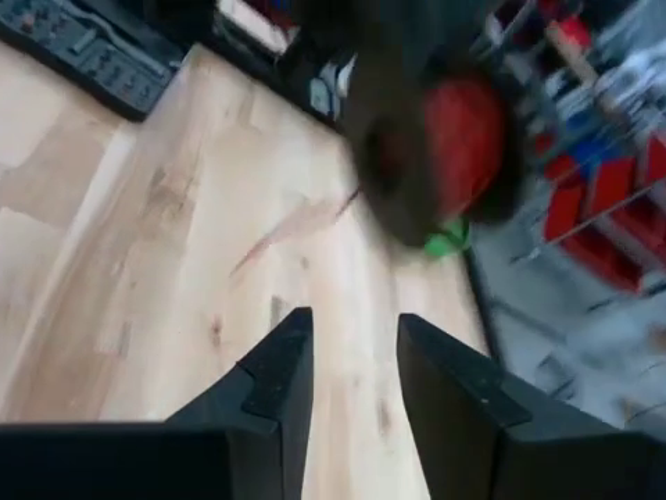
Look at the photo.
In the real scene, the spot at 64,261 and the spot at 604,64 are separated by 4.24 m, point to point.
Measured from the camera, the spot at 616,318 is 3.76 m away.
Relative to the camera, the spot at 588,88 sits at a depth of 3.27 m.
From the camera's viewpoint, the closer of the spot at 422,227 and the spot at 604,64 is the spot at 422,227.
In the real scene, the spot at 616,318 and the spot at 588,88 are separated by 1.86 m, point to point.
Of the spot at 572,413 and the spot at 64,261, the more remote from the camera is the spot at 64,261.
